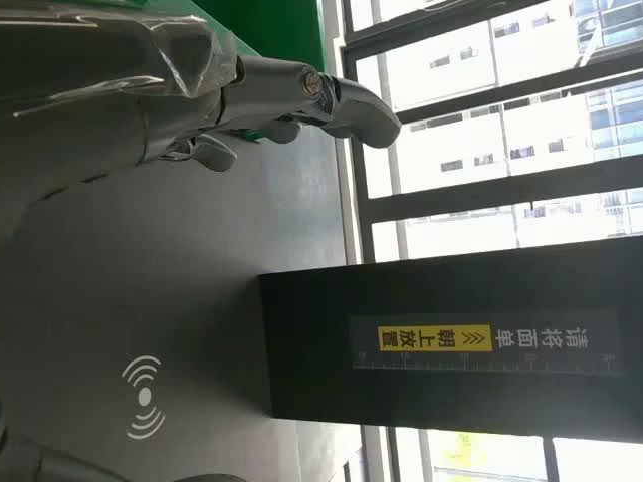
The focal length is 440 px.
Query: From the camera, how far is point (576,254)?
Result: Maybe 0.294 meters.
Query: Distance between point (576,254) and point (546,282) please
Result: That's roughly 0.025 meters.
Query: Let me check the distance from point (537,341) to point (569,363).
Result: Estimated: 0.022 meters.
